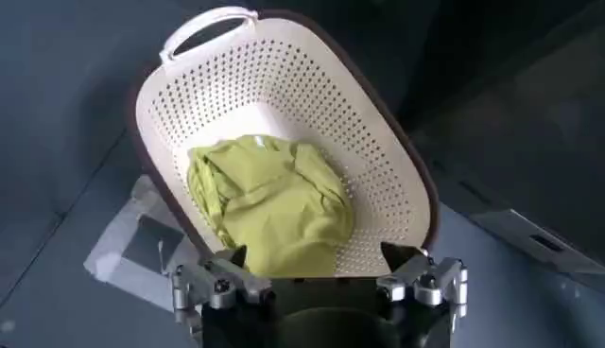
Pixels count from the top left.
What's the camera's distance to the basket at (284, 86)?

About 53.2 centimeters.

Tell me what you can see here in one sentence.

A crumpled yellow-green cloth lies in a pale perforated basket with a darker outer edge, on a dark floor, with my gripper at the bottom of the view.

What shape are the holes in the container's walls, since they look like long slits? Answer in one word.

Round

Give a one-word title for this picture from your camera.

Laundry

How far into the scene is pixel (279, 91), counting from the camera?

About 54.7 centimeters.

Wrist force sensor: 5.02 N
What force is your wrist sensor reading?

My wrist force sensor reads 5.02 N.

